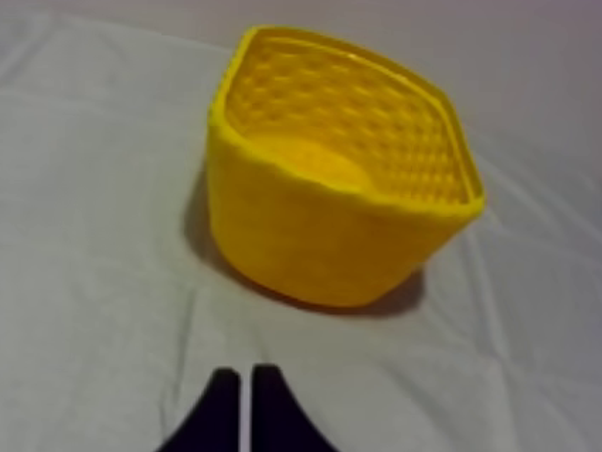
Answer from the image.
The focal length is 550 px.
Operator: Estimate the yellow basket at column 346, row 190's real width, not how big it looks in the image. In cm, please. Roughly is fine. Say it as you would aloud.
Robot: Fifteen centimetres
